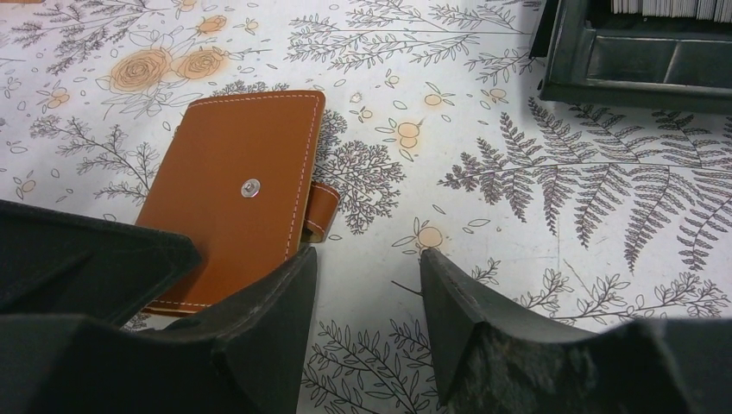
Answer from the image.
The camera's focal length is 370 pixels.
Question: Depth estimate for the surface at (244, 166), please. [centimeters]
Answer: The surface at (244, 166) is at a depth of 16.2 cm.

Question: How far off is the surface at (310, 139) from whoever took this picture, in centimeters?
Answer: The z-distance from the camera to the surface at (310, 139) is 16.1 cm.

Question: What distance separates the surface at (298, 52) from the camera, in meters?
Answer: The surface at (298, 52) is at a depth of 0.227 m.

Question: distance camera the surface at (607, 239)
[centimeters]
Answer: The surface at (607, 239) has a depth from the camera of 15.1 cm.

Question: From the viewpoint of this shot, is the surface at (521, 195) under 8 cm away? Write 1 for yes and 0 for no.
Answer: 0

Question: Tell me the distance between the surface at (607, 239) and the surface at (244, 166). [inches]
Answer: The estimated distance from the surface at (244, 166) to the surface at (607, 239) is 6.1 in.

